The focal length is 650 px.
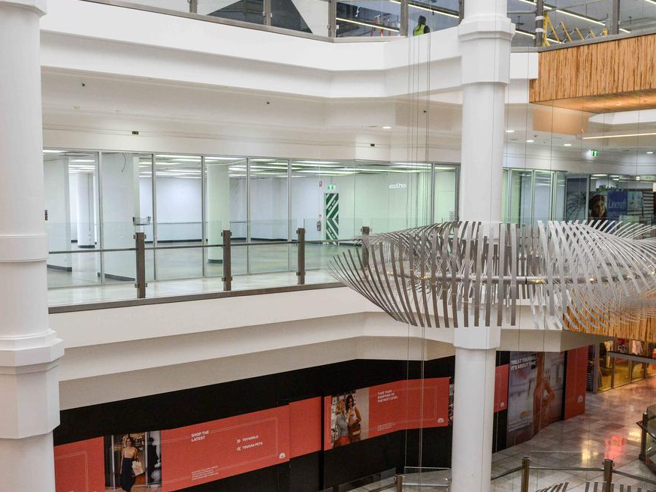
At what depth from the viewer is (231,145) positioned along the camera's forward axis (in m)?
12.7

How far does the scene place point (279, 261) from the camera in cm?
1027

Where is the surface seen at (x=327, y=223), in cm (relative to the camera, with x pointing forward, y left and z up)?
(1345, 2, 46)

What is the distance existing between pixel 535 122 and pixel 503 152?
1.28m

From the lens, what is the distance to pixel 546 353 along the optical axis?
15296 mm

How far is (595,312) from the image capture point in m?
4.88

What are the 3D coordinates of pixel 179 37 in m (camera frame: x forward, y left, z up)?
(9.29, 2.10, 2.96)

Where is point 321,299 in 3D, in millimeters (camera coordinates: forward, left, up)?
(10270, 106, -841)

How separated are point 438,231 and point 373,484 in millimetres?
9659

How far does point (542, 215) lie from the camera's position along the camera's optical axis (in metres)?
9.70

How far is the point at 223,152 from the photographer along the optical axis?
12.6 m

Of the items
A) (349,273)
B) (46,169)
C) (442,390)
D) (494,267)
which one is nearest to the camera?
(494,267)

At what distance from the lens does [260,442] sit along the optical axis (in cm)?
1168

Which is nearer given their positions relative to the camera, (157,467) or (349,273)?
(349,273)

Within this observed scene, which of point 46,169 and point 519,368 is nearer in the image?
point 46,169

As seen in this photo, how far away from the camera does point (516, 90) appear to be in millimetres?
10390

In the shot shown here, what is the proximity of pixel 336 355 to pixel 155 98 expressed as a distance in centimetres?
536

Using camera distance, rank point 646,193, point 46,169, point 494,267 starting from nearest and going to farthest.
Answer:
1. point 494,267
2. point 646,193
3. point 46,169

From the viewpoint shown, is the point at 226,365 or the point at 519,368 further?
the point at 519,368

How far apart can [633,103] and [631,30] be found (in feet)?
3.34

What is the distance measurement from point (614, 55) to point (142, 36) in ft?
21.9

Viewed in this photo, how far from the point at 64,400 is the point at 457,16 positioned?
7989 millimetres

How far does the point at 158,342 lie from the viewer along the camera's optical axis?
29.5 ft
